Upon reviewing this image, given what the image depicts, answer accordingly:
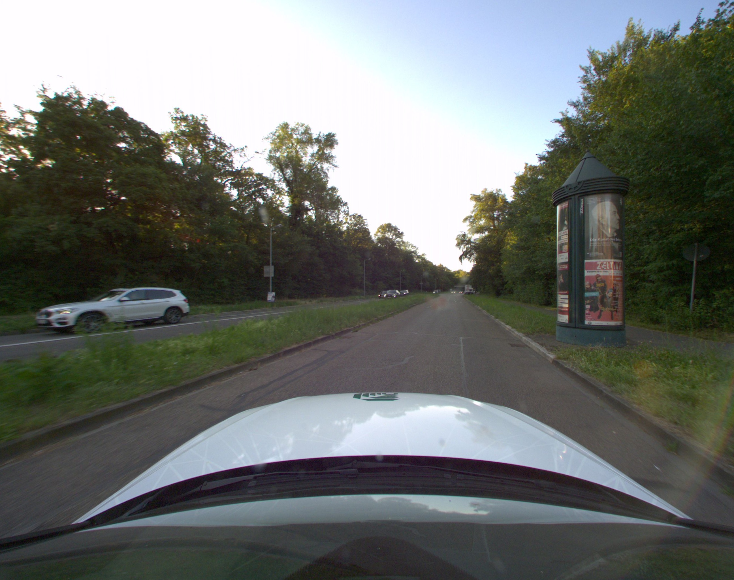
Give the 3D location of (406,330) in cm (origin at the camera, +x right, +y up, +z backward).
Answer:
(133, -164, -1077)

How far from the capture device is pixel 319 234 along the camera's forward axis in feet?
145

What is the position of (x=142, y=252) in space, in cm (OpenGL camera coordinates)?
(-1612, 250, -1929)

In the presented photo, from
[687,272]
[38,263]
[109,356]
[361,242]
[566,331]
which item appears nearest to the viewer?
[109,356]

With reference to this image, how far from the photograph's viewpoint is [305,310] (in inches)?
443

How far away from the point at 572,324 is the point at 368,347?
18.4ft

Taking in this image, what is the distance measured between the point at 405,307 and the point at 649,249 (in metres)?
14.9

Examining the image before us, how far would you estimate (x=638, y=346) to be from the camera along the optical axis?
19.6ft

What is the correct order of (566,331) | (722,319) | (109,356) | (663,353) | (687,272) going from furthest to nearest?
(687,272), (722,319), (566,331), (663,353), (109,356)

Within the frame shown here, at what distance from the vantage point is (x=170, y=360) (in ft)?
16.0

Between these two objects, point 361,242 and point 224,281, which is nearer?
point 224,281

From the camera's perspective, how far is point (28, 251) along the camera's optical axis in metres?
16.5

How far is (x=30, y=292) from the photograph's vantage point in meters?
16.0

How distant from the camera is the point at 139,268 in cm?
1896

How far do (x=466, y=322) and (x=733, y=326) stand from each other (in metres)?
8.12

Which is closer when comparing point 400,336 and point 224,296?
point 400,336

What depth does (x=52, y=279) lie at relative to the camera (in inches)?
751

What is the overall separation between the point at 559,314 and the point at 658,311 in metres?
6.50

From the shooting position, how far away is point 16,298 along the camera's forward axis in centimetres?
1521

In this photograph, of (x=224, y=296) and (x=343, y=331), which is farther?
(x=224, y=296)

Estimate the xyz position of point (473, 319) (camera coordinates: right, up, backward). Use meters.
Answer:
(5.63, -1.68, -15.30)

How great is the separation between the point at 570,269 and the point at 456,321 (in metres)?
6.78

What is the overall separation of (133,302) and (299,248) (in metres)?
19.3
